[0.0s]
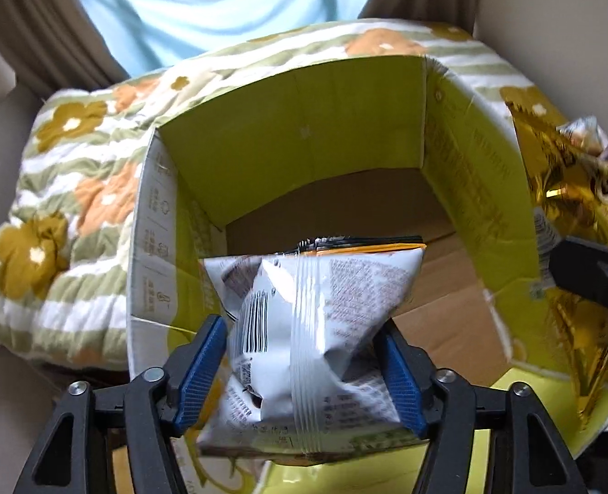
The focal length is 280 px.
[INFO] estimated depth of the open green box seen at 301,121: 22.6 cm
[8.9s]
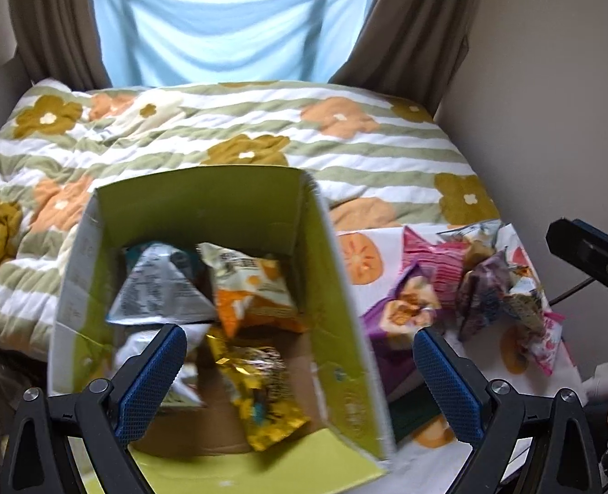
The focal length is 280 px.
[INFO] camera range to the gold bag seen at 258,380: 22.7 cm
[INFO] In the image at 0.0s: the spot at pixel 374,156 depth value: 26.9 cm
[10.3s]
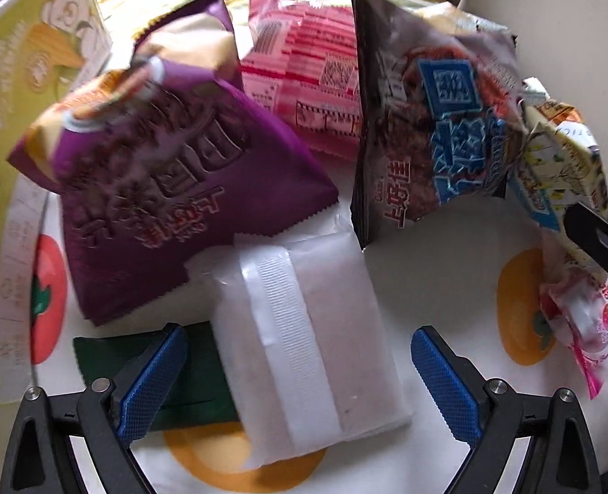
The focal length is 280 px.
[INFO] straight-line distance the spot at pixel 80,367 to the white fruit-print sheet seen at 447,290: 19.4 cm
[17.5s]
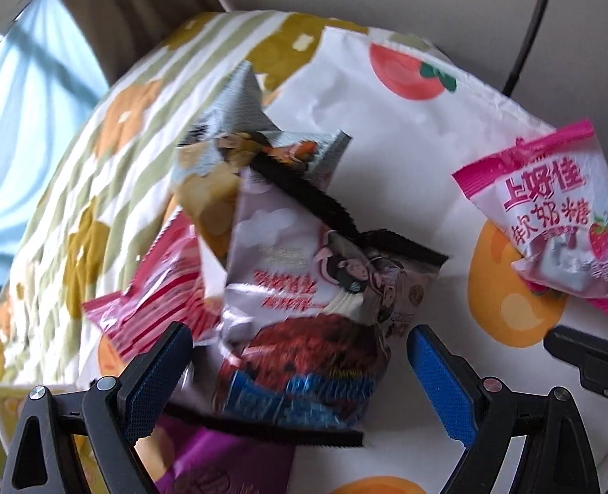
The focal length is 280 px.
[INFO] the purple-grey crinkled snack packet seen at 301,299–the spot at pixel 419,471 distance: 13.9 cm
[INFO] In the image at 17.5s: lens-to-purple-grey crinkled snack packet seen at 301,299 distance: 10.4 cm
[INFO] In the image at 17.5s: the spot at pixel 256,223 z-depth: 10.7 cm
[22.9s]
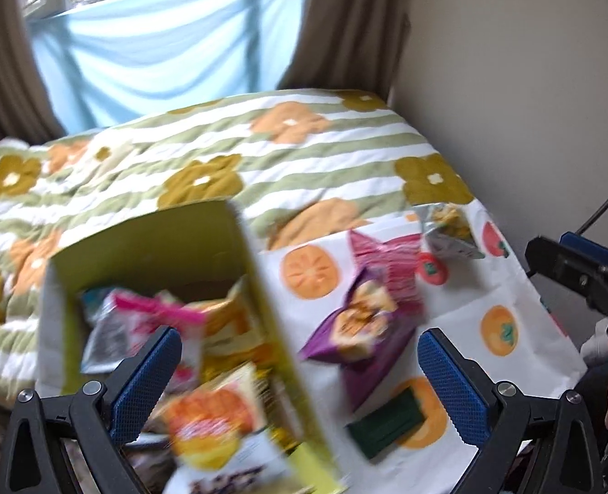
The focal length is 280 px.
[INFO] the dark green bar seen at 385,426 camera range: 26.4 cm
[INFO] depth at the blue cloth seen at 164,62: 94.2 cm
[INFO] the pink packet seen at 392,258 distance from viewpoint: 34.4 cm
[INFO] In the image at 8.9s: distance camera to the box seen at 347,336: 21.7 cm
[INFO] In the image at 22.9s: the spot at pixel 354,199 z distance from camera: 77.6 cm
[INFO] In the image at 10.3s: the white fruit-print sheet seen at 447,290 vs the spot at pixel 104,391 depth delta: 8.3 cm
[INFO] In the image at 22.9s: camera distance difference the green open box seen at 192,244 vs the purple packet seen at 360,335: 4.8 cm
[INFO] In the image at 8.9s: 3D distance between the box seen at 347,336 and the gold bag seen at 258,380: 8.9 cm
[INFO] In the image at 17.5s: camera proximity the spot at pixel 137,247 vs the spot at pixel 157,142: the spot at pixel 137,247
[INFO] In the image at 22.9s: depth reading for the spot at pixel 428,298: 38.9 cm
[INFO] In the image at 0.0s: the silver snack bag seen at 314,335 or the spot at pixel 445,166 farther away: the spot at pixel 445,166
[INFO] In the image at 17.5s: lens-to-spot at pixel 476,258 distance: 15.4 cm
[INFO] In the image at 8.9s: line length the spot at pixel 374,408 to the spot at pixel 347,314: 7.8 cm
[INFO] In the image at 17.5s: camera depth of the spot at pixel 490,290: 14.5 cm
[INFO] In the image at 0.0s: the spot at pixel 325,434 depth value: 7.9 cm
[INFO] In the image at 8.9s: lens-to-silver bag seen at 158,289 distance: 24.4 cm
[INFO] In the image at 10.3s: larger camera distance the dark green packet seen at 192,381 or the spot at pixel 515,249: the spot at pixel 515,249
